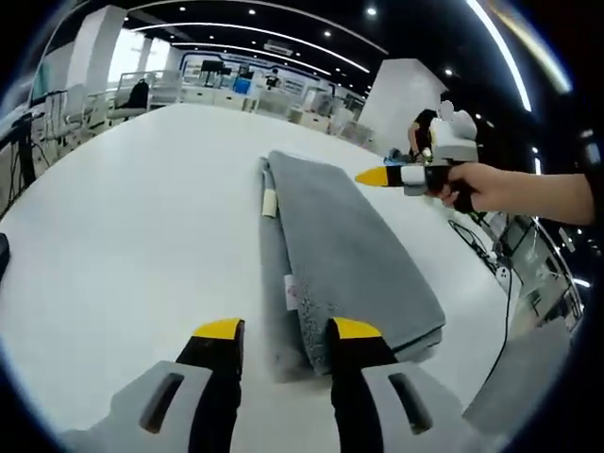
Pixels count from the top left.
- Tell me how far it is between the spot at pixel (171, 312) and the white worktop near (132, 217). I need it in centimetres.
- about 11.2 cm
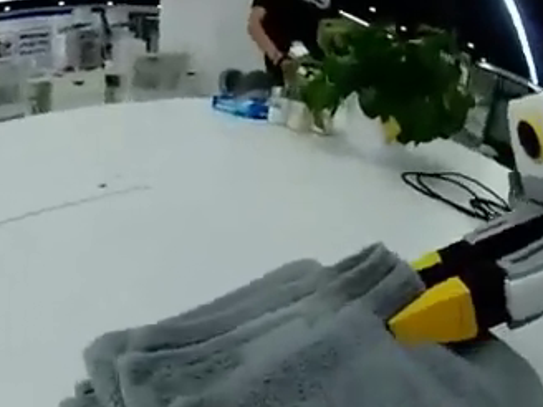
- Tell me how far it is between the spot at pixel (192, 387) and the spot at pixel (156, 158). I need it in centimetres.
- about 39.8 cm
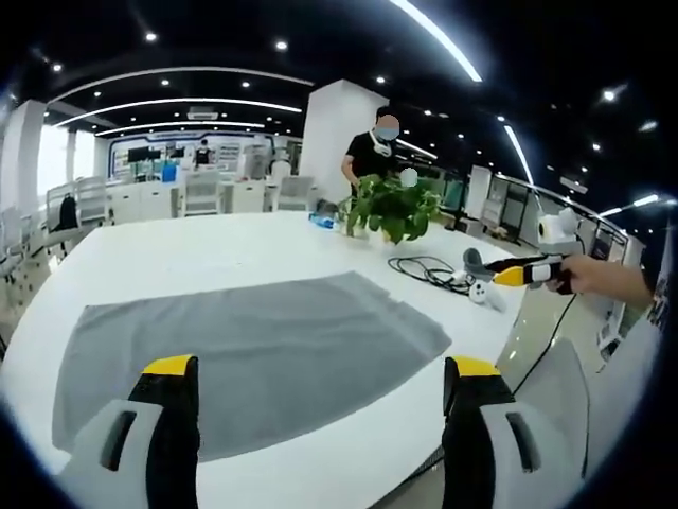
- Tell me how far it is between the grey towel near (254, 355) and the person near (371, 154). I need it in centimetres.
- about 177.8 cm
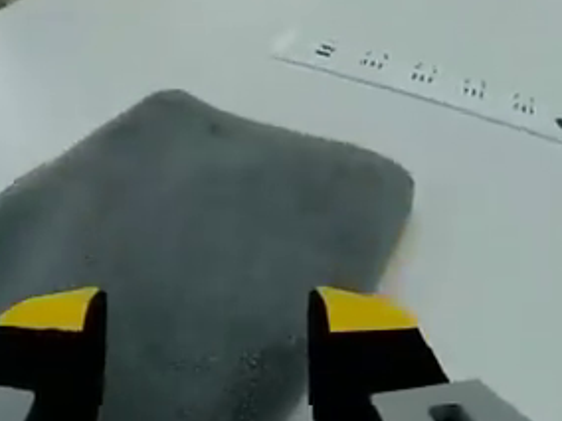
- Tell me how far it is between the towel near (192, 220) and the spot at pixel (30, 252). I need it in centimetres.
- about 8.2 cm
